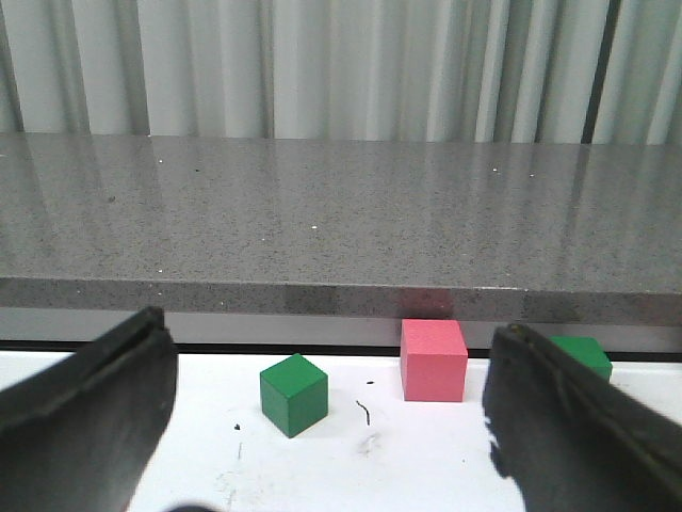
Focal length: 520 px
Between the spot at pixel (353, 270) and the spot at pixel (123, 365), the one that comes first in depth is the spot at pixel (123, 365).
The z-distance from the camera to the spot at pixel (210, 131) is 117.7 centimetres.
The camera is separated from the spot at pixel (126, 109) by 116.6 centimetres.
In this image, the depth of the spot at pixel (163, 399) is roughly 10.0 centimetres.
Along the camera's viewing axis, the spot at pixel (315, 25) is 107.1 centimetres out.
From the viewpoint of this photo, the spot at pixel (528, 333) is 9.8 centimetres away.
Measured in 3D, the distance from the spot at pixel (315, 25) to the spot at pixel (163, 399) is 107.3 centimetres.
